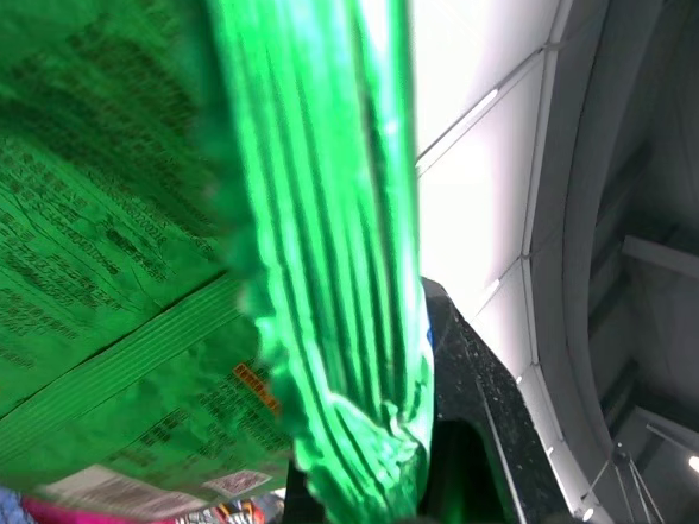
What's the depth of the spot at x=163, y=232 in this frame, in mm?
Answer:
91 millimeters
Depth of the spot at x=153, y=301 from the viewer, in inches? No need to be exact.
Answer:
4 inches
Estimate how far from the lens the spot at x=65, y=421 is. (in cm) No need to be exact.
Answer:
11 centimeters
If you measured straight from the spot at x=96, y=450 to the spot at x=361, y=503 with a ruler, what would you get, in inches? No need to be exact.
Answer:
3 inches
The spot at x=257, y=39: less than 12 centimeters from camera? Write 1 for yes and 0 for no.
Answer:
1
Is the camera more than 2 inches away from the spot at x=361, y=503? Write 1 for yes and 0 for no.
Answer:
1
